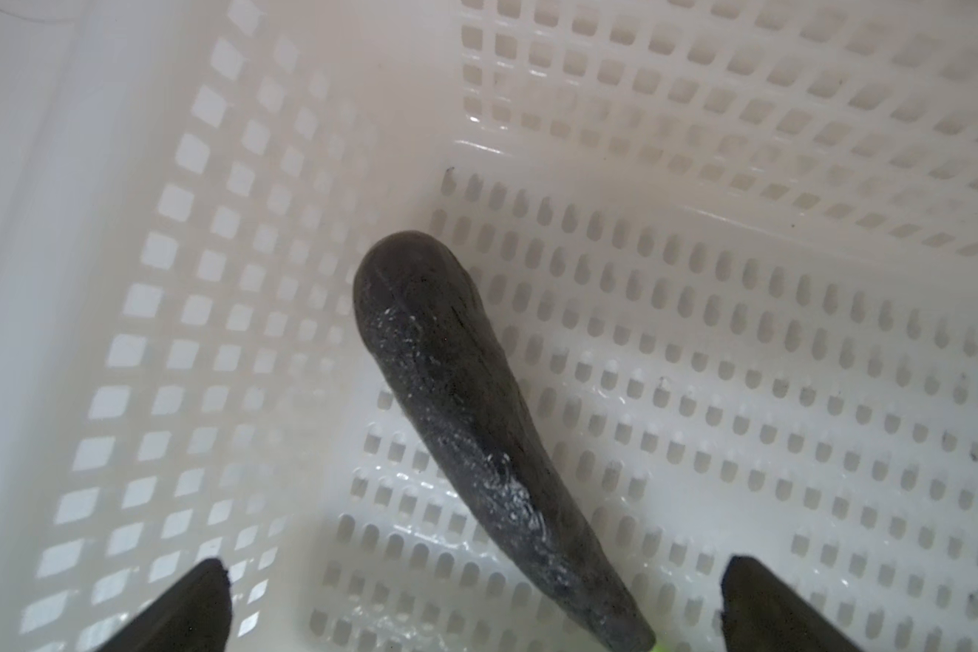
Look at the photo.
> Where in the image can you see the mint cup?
not in this picture
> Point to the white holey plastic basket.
(825, 27)
